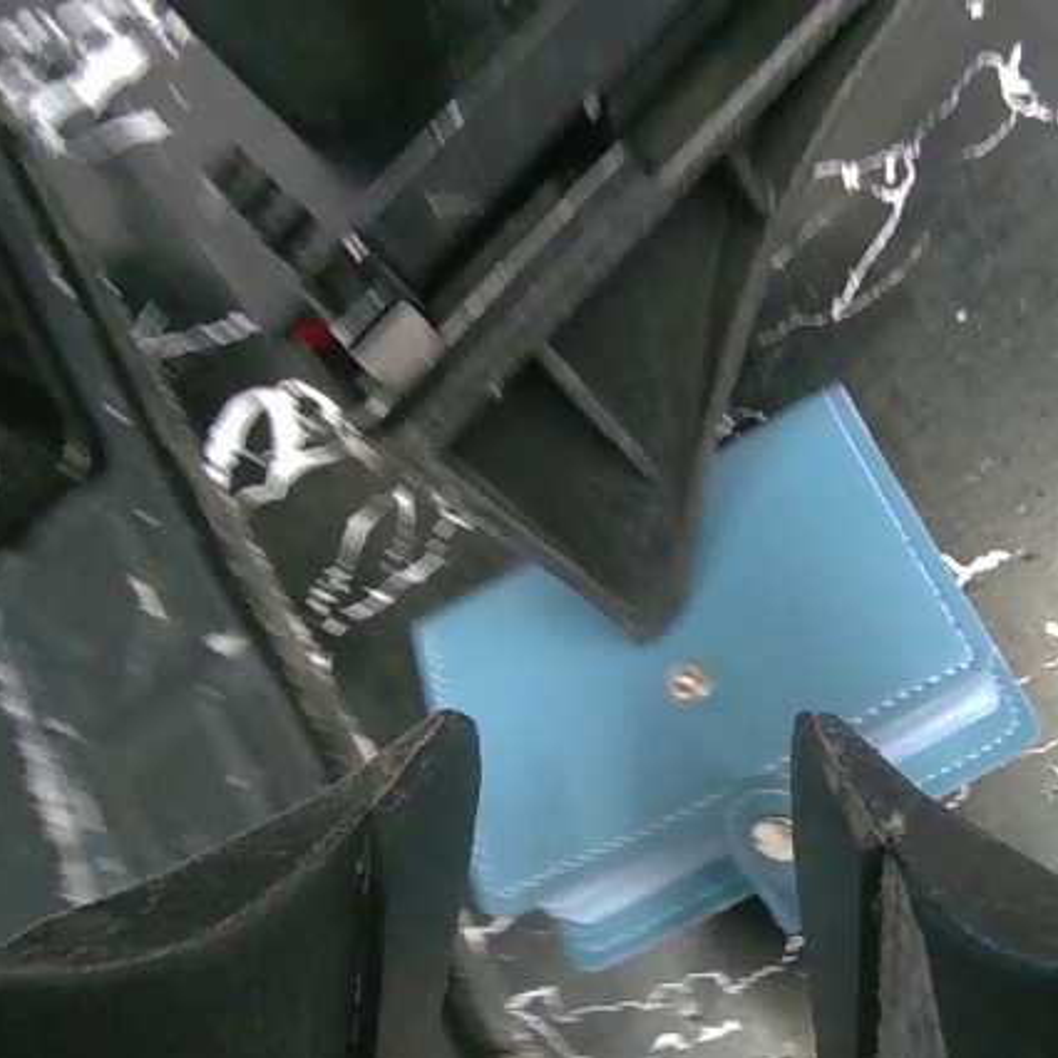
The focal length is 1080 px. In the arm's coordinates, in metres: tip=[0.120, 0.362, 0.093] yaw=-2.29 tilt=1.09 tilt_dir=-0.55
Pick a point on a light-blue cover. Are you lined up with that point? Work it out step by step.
Light-blue cover: pixel (825, 627)
Spot straight below the gripper: (726, 754)
Error right in the image ≈ 0.019 m
Error up in the image ≈ 0.022 m
Image right, in the arm's axes = (cos(yaw), sin(yaw)) = (cos(-2.29), sin(-2.29)) = (-0.659, -0.752)
Image up, in the arm's axes = (-sin(yaw), cos(yaw)) = (0.752, -0.659)
Move = error right · image right + error up · image up = 0.019 · (-0.659, -0.752) + 0.022 · (0.752, -0.659) = (0.004, -0.029) m
Goal = tip + move = (0.120, 0.362) + (0.004, -0.029) = (0.124, 0.333) m
Length of the move = √(0.004² + (-0.029)²) = 0.029 m
Lined up (within 0.02 m)? 0.029 ≥ 0.02, so no
